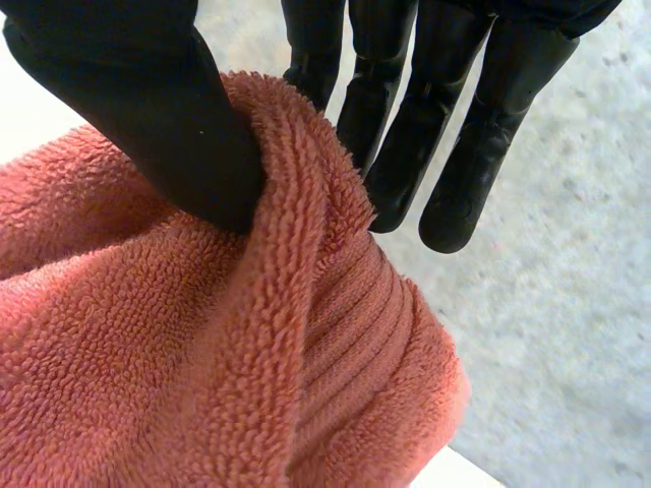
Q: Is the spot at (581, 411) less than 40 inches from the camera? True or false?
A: True.
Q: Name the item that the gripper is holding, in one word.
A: Towel
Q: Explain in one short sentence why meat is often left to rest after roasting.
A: Resting helps the meat keep more of its juices when it is sliced.
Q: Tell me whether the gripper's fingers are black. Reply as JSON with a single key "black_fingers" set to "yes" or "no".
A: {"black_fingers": "yes"}
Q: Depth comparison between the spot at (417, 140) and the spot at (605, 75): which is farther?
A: In this photo, of the spot at (417, 140) and the spot at (605, 75), the more distant one is the spot at (605, 75).
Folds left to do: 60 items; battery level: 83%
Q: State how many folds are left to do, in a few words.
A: 60 items
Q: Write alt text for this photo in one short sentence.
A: Black robotic fingers grip a soft, coral-coloured cloth above a speckled grey surface.
